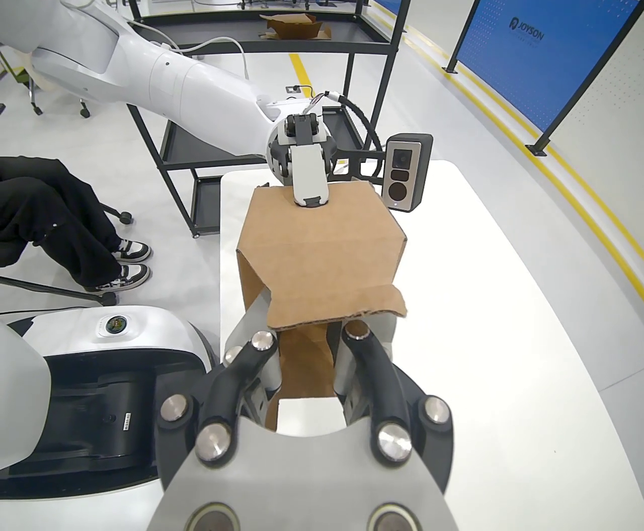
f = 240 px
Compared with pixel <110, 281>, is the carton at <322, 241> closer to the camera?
Yes

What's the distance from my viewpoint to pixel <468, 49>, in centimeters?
204.2 cm

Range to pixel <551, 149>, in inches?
64.9 in

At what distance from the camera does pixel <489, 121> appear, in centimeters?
194.2 cm

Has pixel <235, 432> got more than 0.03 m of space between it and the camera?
Yes

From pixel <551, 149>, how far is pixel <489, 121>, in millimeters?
529 mm

